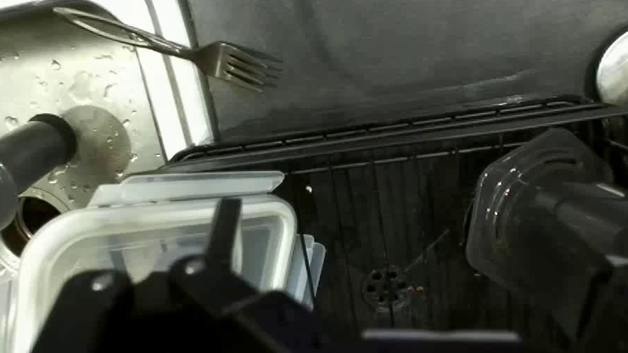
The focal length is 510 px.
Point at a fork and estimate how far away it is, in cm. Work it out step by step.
Pixel: (142, 43)
Edge pixels: (62, 5), (277, 78)
Span in the image = √((277 - 62)² + (78 - 5)²) = 227 px
Actual span ≈ 16.7 cm
Depth = focal length · actual span / span in the image = 510 · 16.7 / 227 = 37.5 cm
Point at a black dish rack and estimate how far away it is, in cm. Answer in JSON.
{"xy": [372, 137], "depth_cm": 31.7}
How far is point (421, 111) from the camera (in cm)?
36.9
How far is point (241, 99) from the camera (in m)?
0.380
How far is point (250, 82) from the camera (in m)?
0.375
